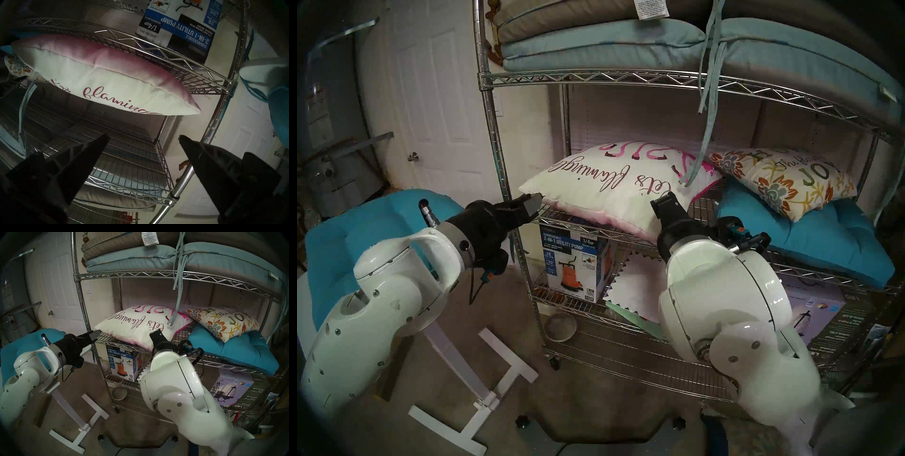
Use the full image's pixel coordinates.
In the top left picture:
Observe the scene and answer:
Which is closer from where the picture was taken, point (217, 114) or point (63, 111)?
point (217, 114)

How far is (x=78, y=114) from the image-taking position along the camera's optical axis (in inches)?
27.27

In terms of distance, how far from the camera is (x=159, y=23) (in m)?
0.256

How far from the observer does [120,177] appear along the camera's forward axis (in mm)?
336

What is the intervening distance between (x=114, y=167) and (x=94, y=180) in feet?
0.305

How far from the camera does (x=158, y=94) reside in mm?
248

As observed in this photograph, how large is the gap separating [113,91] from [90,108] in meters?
0.664

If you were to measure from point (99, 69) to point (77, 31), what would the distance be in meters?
0.127

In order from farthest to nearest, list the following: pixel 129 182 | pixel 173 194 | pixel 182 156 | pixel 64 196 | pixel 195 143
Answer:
pixel 182 156 → pixel 129 182 → pixel 173 194 → pixel 195 143 → pixel 64 196

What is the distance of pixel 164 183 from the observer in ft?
1.269

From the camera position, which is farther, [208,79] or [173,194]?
[173,194]

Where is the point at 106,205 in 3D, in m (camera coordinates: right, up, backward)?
(-0.134, -0.342, -0.343)

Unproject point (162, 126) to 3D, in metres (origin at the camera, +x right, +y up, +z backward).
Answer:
(0.122, -0.099, -0.703)

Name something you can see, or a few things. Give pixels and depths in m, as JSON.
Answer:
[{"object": "cushion", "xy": [100, 75], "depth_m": 0.218}]

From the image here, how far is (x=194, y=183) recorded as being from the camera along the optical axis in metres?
0.882

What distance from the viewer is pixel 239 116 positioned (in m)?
0.802

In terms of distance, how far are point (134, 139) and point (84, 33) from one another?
565 mm

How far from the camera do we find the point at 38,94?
0.703m
